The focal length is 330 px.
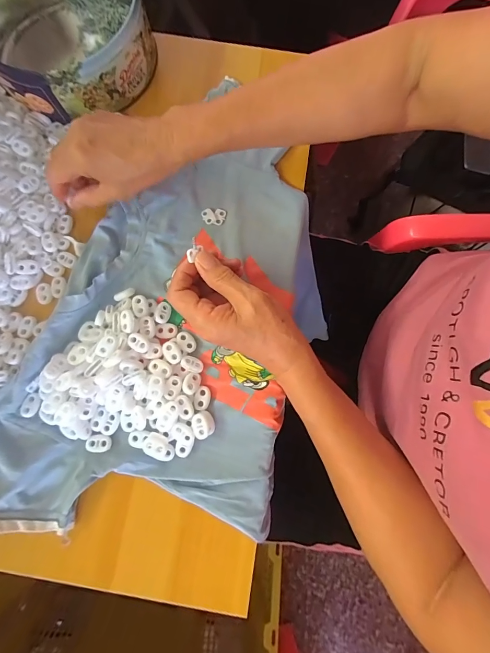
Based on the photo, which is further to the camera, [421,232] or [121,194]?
[421,232]

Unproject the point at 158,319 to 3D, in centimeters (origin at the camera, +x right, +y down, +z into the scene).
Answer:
(-8.6, -0.9, 32.8)

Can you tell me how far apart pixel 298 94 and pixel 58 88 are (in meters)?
0.24

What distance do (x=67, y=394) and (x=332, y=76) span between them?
35.9 centimetres

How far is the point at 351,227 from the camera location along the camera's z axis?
0.89m

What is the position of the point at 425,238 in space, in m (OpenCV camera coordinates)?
(0.228, -0.113, 0.418)

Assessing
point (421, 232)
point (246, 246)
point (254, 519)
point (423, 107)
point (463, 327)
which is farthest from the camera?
point (421, 232)

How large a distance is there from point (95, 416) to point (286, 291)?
0.22m

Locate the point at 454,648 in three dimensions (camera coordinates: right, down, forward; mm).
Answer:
(142, 217, 252)

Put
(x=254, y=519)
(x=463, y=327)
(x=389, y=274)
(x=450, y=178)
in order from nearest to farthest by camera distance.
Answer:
(x=463, y=327)
(x=254, y=519)
(x=389, y=274)
(x=450, y=178)

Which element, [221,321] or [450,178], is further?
[450,178]

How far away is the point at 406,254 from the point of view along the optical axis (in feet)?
1.54

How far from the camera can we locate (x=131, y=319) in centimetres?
31.6

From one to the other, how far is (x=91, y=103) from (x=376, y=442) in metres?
0.45

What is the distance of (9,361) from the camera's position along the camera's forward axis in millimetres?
314

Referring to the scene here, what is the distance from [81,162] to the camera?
27.0 centimetres

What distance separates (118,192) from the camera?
0.975 ft

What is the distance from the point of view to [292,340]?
0.925ft

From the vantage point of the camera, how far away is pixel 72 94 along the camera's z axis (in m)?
0.32

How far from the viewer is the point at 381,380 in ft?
1.23

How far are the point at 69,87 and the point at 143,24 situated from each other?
0.367 feet

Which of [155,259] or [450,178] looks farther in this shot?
[450,178]

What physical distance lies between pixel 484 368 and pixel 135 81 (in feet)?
1.42
